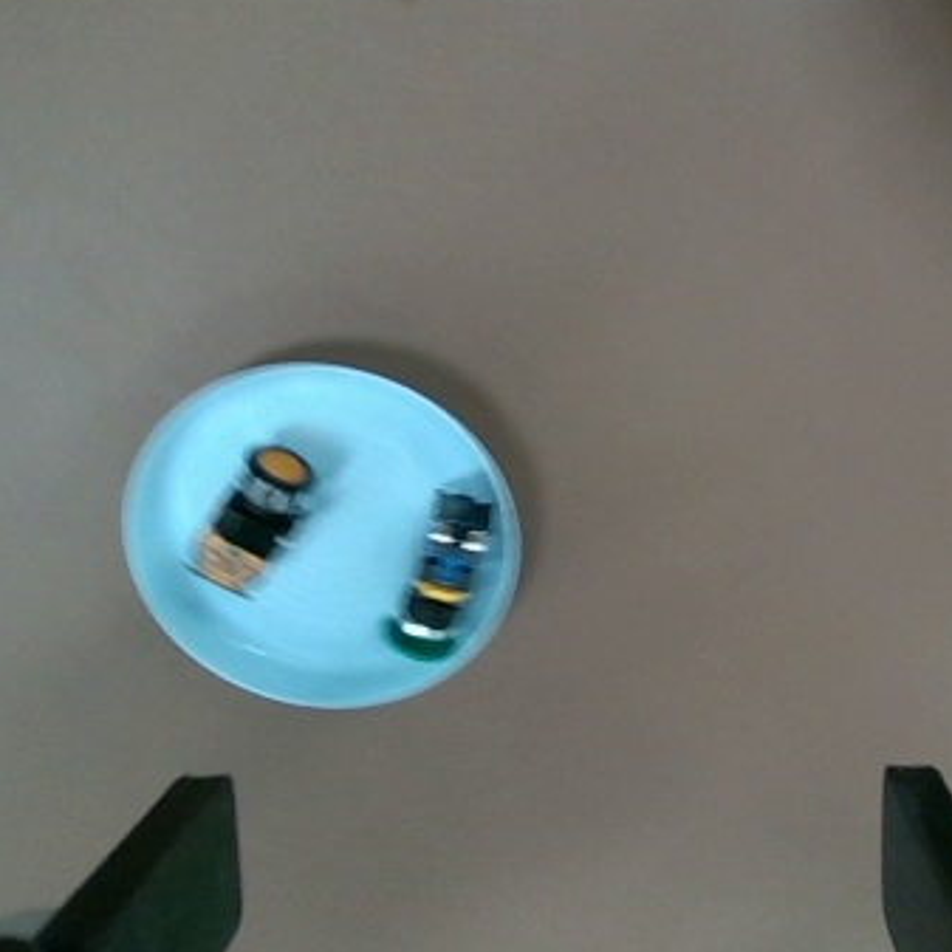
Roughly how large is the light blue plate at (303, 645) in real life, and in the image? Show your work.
Actual span ~ 18.9 cm
Opposite edges: (131, 473), (509, 599)
Span in pixels = sqrt((509 - 131)**2 + (599 - 473)**2) = 398 px
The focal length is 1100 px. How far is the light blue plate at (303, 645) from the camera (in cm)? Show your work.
Distance = focal length * actual span / span in pixels = 1100 * 18.9 / 398 = 52.2 cm
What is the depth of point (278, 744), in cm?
58.3
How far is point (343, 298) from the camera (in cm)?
50.8
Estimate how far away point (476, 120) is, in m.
0.48
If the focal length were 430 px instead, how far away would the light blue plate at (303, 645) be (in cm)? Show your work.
Distance = focal length * actual span / span in pixels = 430 * 18.9 / 398 = 20.4 cm
